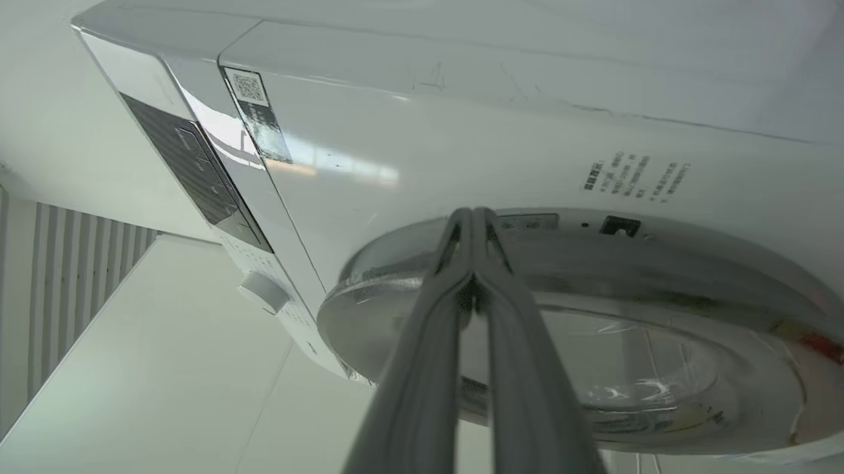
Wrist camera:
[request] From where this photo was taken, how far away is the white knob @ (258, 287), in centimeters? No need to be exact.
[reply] 40 centimeters
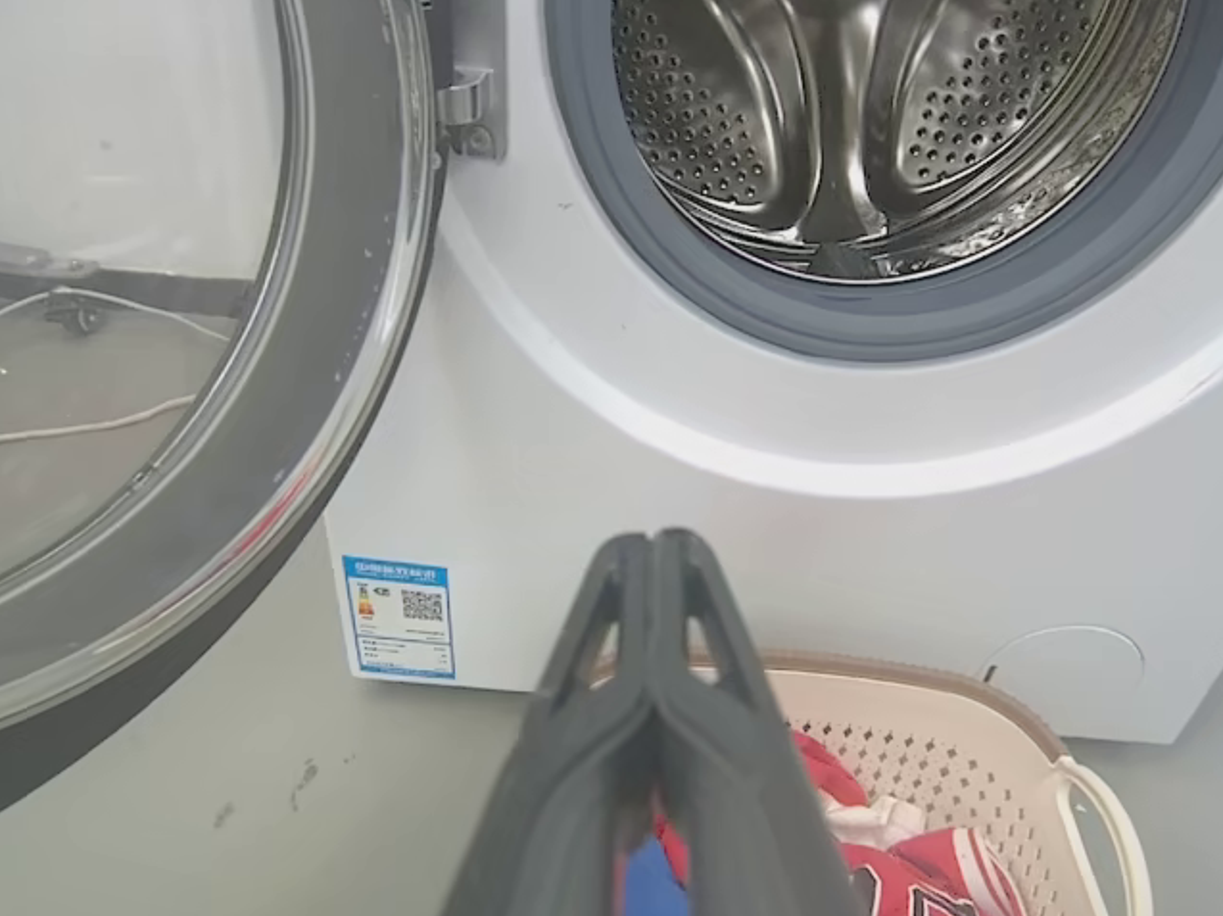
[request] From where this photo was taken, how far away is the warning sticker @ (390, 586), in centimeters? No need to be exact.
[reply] 62 centimeters
